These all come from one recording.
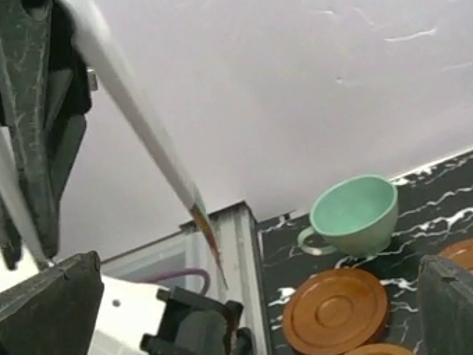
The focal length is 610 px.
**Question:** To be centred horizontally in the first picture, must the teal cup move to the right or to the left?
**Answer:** left

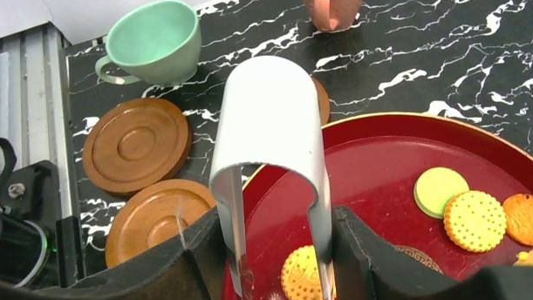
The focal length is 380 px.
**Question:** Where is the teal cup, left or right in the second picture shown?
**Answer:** left

